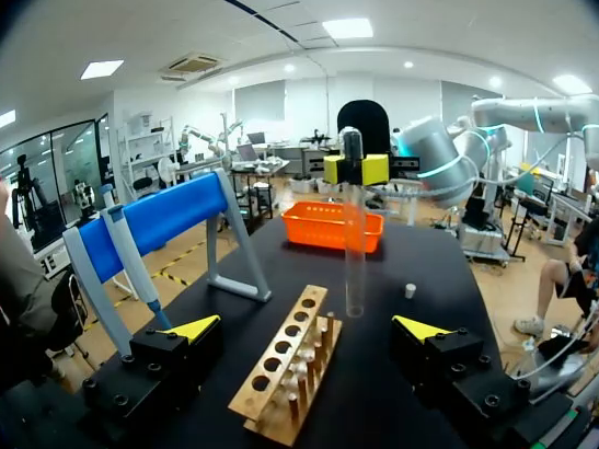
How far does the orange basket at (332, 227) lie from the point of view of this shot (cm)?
63.3
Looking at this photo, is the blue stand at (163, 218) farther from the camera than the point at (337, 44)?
no
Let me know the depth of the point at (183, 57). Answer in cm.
265.2
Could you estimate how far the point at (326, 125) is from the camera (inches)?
198.9
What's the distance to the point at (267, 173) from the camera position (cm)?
204.0
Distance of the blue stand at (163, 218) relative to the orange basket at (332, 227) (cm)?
44.5
